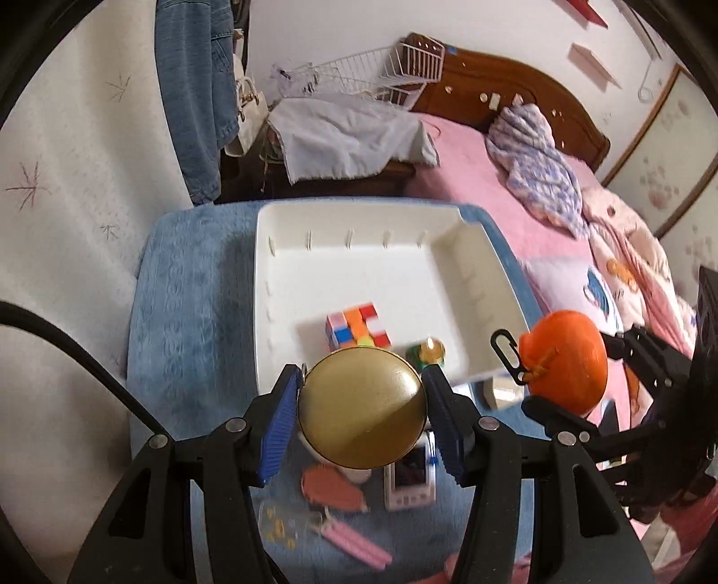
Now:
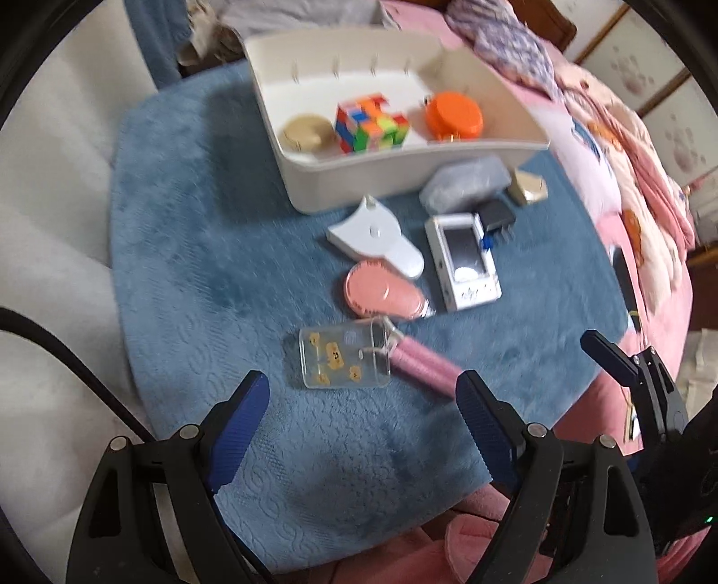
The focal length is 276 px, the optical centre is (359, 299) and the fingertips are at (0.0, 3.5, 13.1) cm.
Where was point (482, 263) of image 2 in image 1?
[424, 476]
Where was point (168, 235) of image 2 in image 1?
[174, 383]
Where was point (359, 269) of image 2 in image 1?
[315, 470]
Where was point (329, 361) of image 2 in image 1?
[276, 530]
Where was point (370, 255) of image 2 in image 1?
[326, 462]
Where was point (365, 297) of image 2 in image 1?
[314, 491]
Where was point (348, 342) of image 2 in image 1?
[290, 525]
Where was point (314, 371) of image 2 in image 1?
[265, 531]
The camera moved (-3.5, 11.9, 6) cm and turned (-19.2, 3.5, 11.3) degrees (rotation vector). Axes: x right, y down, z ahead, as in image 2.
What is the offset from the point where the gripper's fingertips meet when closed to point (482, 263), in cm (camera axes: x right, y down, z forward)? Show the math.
Match in image 1: (424, 476)
Lens distortion: too large to triangulate
Depth by eye: about 24.2 cm
Right of the camera: about 11.6 cm
Down from the camera: about -3.4 cm
Offset = (right, down, depth) - fingertips = (11.6, -3.4, 24.2) - (0.0, 3.5, 13.1) = (11.6, -6.9, 11.1) cm
Between the fingers? no
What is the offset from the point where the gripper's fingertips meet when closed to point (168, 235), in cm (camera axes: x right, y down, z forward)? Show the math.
Match in image 1: (174, 383)
Lens distortion: too large to triangulate
Depth by eye: about 21.7 cm
Right of the camera: about -18.8 cm
Down from the camera: about -6.3 cm
Offset = (right, down, depth) - fingertips = (-18.8, -6.3, 21.7) - (0.0, 3.5, 13.1) = (-18.8, -9.8, 8.6) cm
Between the fingers? no
